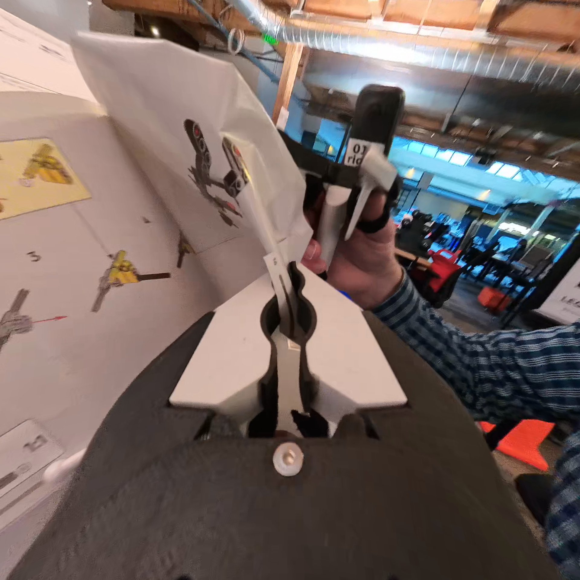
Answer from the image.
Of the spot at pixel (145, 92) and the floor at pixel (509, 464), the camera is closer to the spot at pixel (145, 92).
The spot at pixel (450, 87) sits 3284 mm from the camera.
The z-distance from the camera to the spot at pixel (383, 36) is 2965 mm.
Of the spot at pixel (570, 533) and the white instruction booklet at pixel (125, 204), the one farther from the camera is the spot at pixel (570, 533).
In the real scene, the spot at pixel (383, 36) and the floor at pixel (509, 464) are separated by 4370 mm, point to point.
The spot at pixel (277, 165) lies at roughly 115 mm from the camera.
